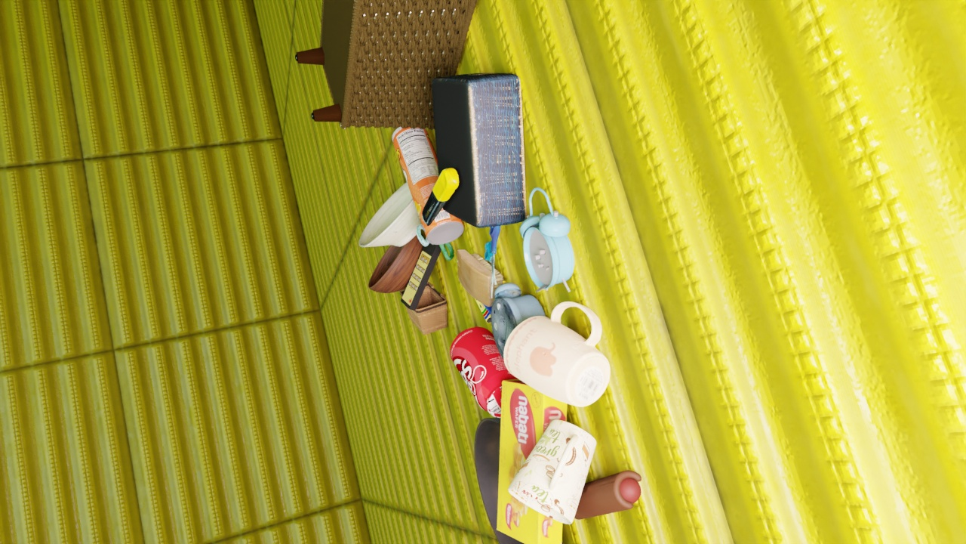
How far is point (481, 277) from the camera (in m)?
1.017
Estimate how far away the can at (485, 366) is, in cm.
102.4
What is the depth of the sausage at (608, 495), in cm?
79.5
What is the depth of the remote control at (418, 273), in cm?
125.2
